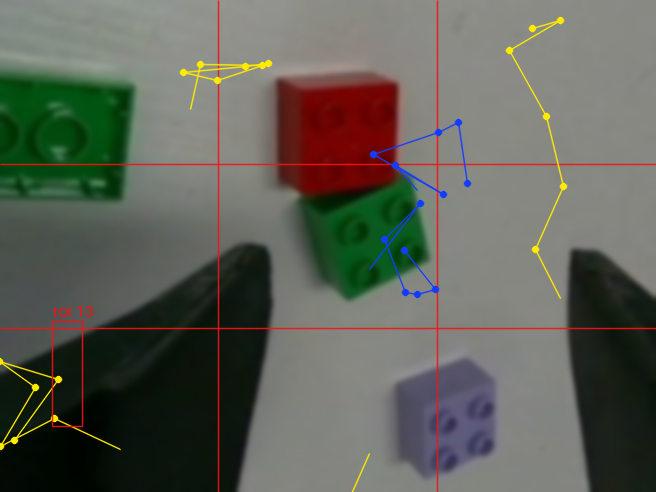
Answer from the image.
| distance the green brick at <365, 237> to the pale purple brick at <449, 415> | 8.0 cm |
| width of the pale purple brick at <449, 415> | 3.6 cm |
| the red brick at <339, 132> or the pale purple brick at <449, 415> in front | the red brick |
